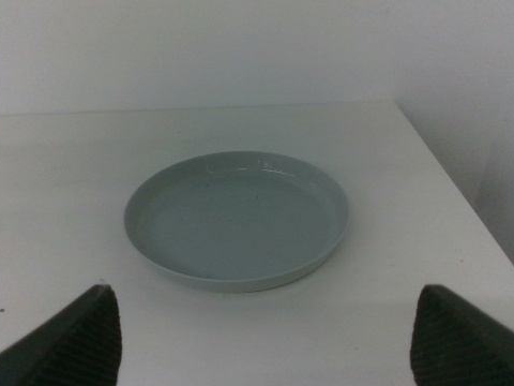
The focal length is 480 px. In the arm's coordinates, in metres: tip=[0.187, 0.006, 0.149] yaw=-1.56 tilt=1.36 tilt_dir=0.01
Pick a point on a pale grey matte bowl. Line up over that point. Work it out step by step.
Pale grey matte bowl: pixel (237, 216)
Where the gripper would land: below the picture
Gap right in the picture ≈ -0.013 m
Gap up in the picture ≈ 0.254 m
Picture right, in the arm's axes = (cos(yaw), sin(yaw)) = (cos(-1.56), sin(-1.56)) = (0.011, -1.000)
Picture up, in the arm's axes = (-sin(yaw), cos(yaw)) = (1.000, 0.011)
Move = gap right × picture right + gap up × picture up = -0.013 × (0.011, -1.000) + 0.254 × (1.000, 0.011) = (0.254, 0.016) m
New position = tip + move = (0.187, 0.006) + (0.254, 0.016) = (0.441, 0.022) m
Length of the move = √(0.254² + 0.016²) = 0.255 m
Lined up to begin with (within 0.02 m)? 0.255 ≥ 0.02, so no
